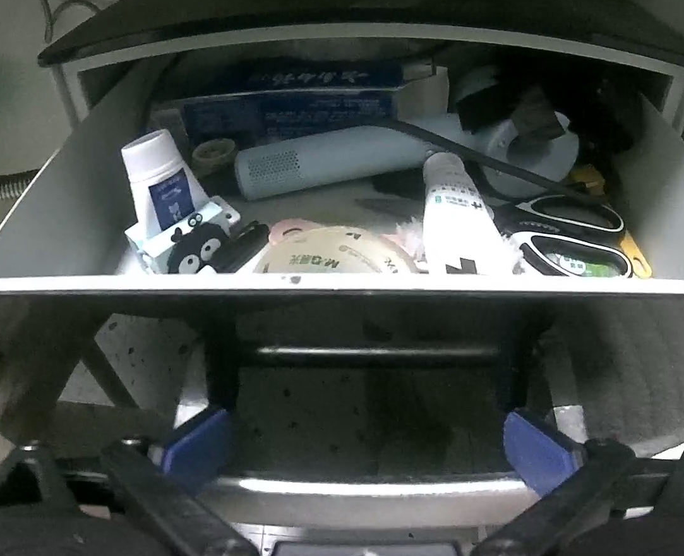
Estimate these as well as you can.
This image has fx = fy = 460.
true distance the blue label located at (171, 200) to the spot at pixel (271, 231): 7.1 cm.
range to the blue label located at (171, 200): 26.6 cm.
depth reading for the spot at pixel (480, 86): 30.5 cm.
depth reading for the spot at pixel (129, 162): 24.8 cm.
